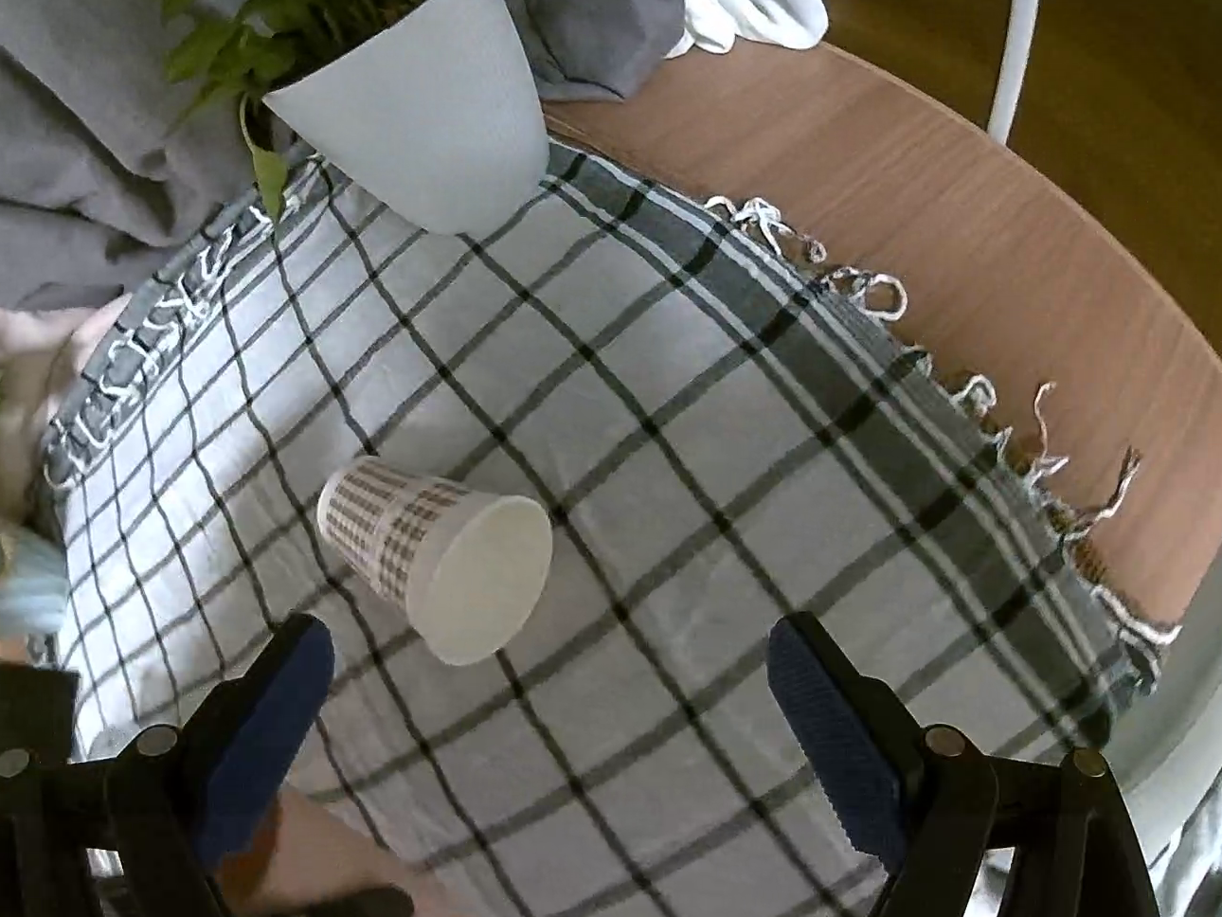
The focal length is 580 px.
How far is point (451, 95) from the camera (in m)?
0.247
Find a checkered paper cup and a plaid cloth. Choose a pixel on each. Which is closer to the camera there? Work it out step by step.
Checkered paper cup: at (458, 557), depth: about 20.9 cm
Plaid cloth: at (732, 450), depth: about 24.8 cm
Comparison: 20.9 < 24.8
Closer to the camera: checkered paper cup
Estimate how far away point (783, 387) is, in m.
0.247
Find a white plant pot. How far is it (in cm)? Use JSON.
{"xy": [427, 112], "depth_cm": 24.9}
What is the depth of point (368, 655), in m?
0.280
